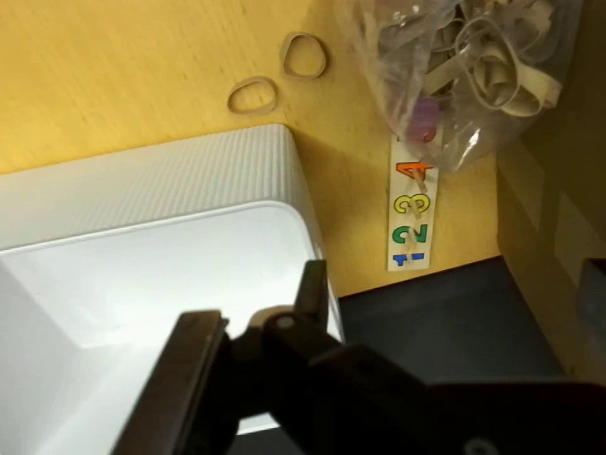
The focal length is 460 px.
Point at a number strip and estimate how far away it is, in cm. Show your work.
Location: (411, 214)
Edge pixels: (389, 204), (435, 206)
Span in pixels = √((435 - 389)² + (206 - 204)²) = 46 px
Physical span ≈ 5.4 cm
Distance = focal length × physical span / span in pixels = 460 × 5.4 / 46 = 54.0 cm
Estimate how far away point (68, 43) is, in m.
0.399
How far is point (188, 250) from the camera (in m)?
0.548
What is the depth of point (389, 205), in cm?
53.2
